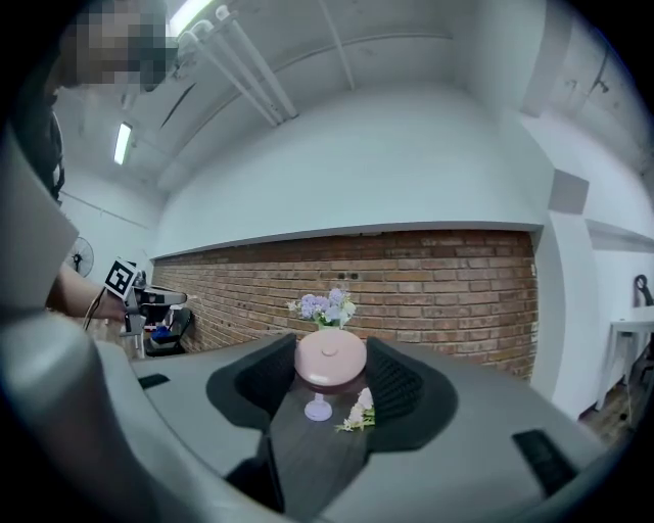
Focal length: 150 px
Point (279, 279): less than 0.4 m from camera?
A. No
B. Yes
A.
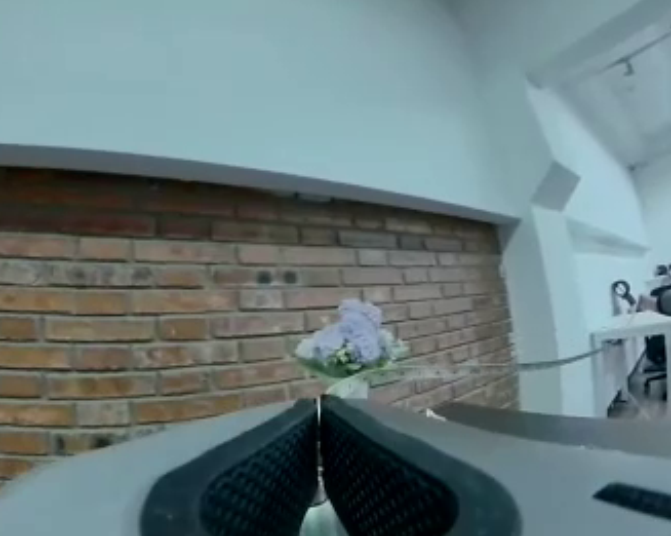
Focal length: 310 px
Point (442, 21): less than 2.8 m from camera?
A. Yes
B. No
A.
